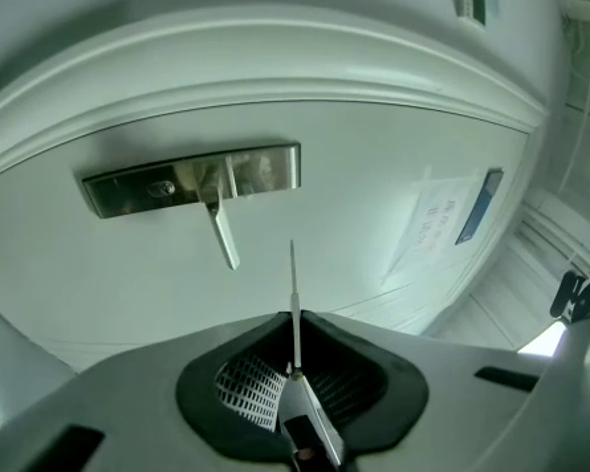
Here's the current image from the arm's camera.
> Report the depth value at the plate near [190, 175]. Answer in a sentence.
The plate near [190, 175] sits about 244 millimetres away.
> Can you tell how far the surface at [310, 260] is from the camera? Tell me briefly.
Depth: 438 millimetres.
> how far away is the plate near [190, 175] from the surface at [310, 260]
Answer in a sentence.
That's roughly 294 millimetres.
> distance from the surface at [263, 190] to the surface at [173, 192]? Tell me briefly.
131 millimetres or so.
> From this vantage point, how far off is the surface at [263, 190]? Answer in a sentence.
The depth is 291 millimetres.
